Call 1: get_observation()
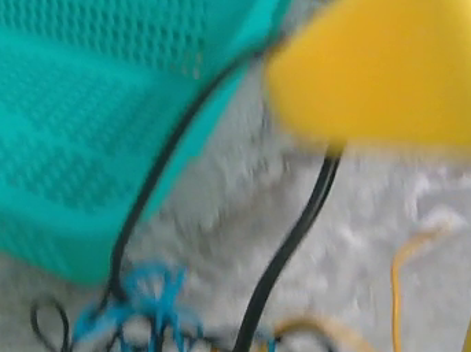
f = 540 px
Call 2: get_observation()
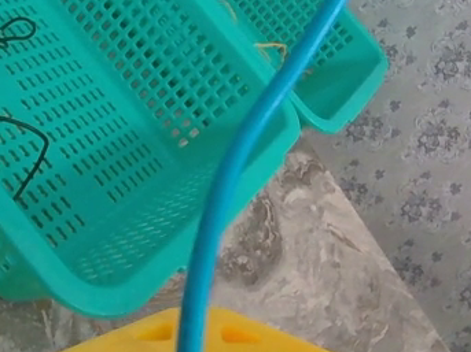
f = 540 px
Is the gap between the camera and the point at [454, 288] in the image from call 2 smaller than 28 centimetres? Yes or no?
No.
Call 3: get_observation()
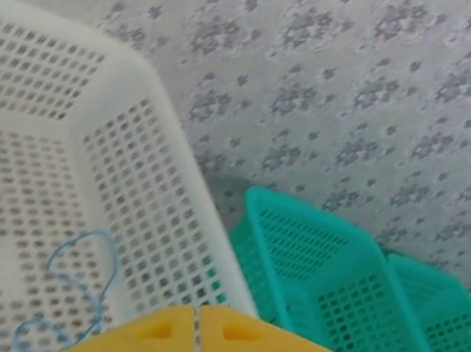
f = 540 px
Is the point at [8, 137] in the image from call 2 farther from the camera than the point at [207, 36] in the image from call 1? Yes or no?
No.
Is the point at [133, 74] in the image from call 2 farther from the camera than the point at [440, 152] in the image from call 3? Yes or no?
No.
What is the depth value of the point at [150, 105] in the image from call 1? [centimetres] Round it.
Roughly 42 centimetres.
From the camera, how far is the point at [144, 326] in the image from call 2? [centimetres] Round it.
Roughly 8 centimetres.
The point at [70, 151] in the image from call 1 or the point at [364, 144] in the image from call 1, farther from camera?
The point at [70, 151] in the image from call 1.
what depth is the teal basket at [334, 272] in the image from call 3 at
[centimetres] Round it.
Roughly 69 centimetres.
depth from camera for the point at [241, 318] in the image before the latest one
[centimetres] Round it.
Roughly 9 centimetres.
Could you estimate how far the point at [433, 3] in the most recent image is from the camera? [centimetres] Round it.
Roughly 50 centimetres.
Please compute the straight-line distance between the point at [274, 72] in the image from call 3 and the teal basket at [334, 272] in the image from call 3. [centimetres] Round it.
Roughly 28 centimetres.
